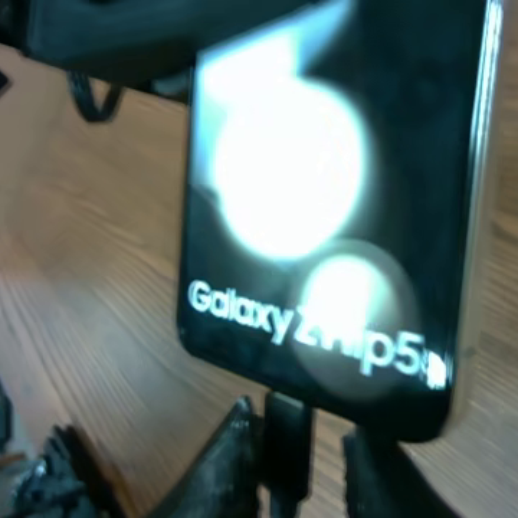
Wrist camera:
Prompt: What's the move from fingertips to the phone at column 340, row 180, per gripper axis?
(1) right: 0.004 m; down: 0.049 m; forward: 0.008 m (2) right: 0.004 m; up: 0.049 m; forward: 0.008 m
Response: (2) right: 0.004 m; up: 0.049 m; forward: 0.008 m

